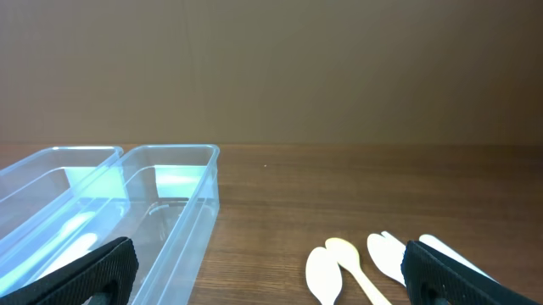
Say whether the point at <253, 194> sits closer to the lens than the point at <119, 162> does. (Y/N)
N

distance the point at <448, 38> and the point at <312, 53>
From the point at <448, 38> to the point at <312, 53> it is 9.7in.

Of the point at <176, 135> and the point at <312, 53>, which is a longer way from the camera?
Of the point at <176, 135> and the point at <312, 53>, the more remote from the camera is the point at <176, 135>.

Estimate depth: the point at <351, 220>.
The depth of the point at <351, 220> is 15.0in.

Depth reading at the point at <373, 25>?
The point at <373, 25> is at a depth of 19.7in.

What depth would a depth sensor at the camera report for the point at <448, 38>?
The photo places the point at <448, 38> at a depth of 19.6in.

